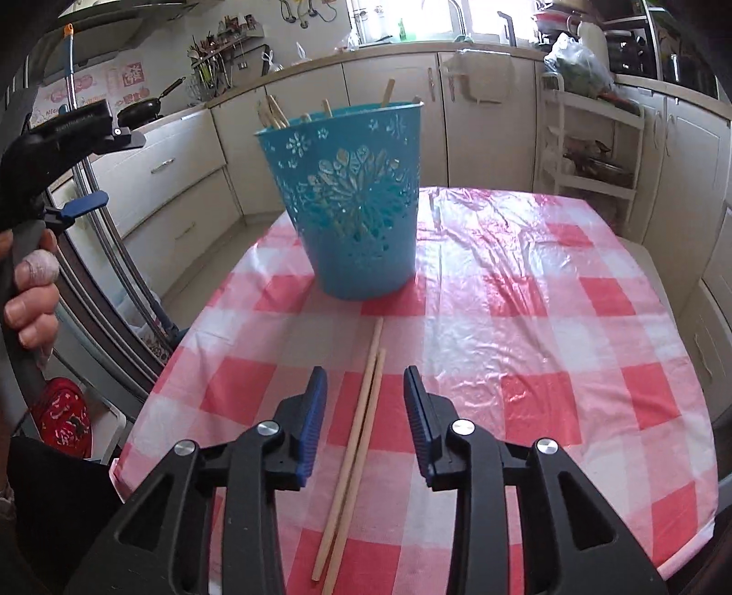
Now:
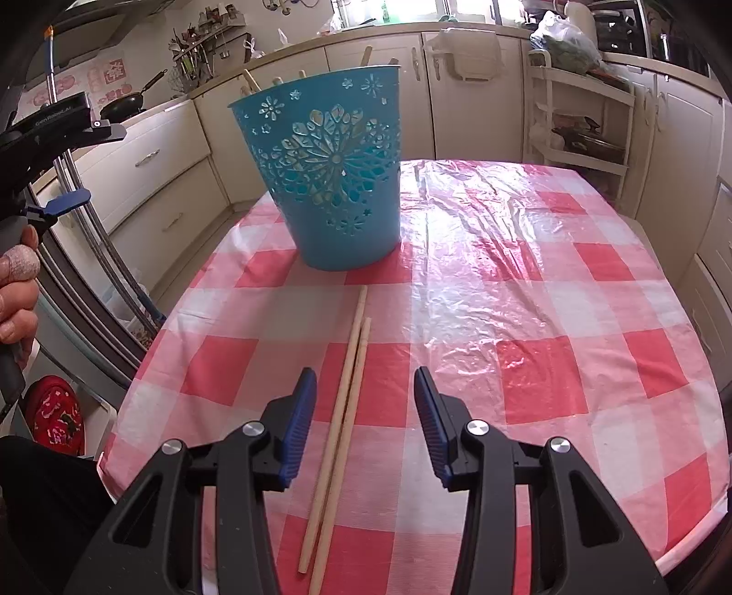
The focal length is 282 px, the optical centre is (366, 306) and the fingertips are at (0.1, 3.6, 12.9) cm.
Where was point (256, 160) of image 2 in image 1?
[281, 191]
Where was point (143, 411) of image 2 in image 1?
[160, 424]
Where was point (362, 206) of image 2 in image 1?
[381, 242]
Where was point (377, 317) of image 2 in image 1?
[391, 349]
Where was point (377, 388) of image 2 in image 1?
[390, 416]
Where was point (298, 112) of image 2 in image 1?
[325, 151]
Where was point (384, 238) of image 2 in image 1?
[400, 272]
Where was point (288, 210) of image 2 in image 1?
[309, 240]
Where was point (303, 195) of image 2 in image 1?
[325, 228]
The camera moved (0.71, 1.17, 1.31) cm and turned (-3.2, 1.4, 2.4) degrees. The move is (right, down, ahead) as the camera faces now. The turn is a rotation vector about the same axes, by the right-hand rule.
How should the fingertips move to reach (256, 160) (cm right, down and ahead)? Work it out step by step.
Match in image 1: (281, 191)
Lens distortion: too large to triangulate
Depth by eye ≈ 17.7 cm
Right of the camera ≈ -8.1 cm
Down from the camera ≈ -10.8 cm
From the fingertips = (right, down, depth) - fingertips = (-8.1, -10.8, 17.7) - (0.1, 3.6, 12.9) = (-8.2, -14.4, 4.8) cm
Is that point where the fingertips would close? no
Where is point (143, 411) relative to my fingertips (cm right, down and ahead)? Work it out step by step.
Match in image 1: (160, 424)
Lens distortion: too large to triangulate
Depth by eye ≈ 15.8 cm
Right of the camera ≈ -17.5 cm
Down from the camera ≈ 8.2 cm
From the fingertips = (right, down, depth) - fingertips = (-17.5, 8.2, 15.8) - (0.1, 3.6, 12.9) = (-17.6, 4.6, 2.9) cm
Is that point where the fingertips would close? no
